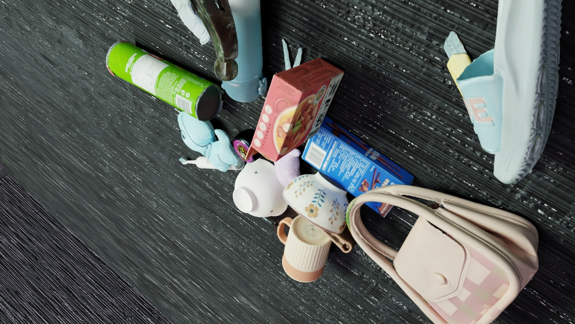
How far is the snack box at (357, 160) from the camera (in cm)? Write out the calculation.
Edge pixels: (305, 145), (391, 207)
Actual size ≈ 15.6 cm
Apparent size = √((391 − 305)² + (207 − 145)²) = 106 px
Focal length ≈ 410 px
Depth = focal length × actual size / apparent size = 410 × 15.6 / 106 = 60.3 cm
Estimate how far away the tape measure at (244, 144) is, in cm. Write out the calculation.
Edge pixels: (242, 130), (250, 162)
Actual size ≈ 5.8 cm
Apparent size = √((250 − 242)² + (162 − 130)²) = 33 px
Depth = focal length × actual size / apparent size = 410 × 5.8 / 33 = 72.1 cm
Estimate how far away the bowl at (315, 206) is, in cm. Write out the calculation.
Edge pixels: (287, 186), (345, 227)
Actual size ≈ 11.2 cm
Apparent size = √((345 − 287)² + (227 − 186)²) = 71 px
Depth = focal length × actual size / apparent size = 410 × 11.2 / 71 = 64.7 cm
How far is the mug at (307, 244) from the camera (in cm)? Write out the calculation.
Edge pixels: (300, 215), (300, 282)
Actual size ≈ 12.5 cm
Apparent size = 282 − 215 = 67 px
Depth = focal length × actual size / apparent size = 410 × 12.5 / 67 = 76.5 cm
